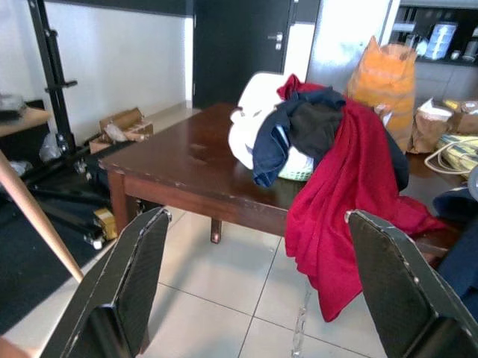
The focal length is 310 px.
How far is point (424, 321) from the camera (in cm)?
6.8
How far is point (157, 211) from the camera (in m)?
0.10
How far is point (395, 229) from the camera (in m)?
0.09
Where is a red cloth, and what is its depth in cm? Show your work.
Position in the image: (352, 178)
Edge pixels: (285, 242), (393, 176)
Size in pixels = √((393 − 285)² + (242 − 176)²) = 127 px
Physical size ≈ 21.2 cm
Distance = focal length × physical size ÷ size in pixels = 310 × 21.2 ÷ 127 = 51.7 cm
